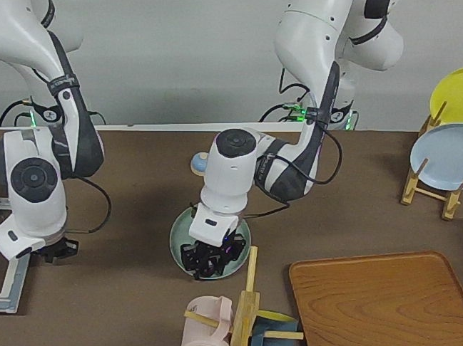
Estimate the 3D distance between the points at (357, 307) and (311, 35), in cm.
55.6
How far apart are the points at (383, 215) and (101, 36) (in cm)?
121.2
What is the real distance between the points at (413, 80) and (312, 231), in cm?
124.1
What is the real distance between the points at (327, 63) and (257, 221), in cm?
42.4
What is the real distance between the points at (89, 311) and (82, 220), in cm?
24.1
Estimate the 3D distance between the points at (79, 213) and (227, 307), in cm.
52.1
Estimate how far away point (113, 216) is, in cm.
108.2
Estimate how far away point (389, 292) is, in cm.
95.8
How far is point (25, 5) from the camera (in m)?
0.713
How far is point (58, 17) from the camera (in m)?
1.065
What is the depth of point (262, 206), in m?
1.099
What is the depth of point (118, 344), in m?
0.887
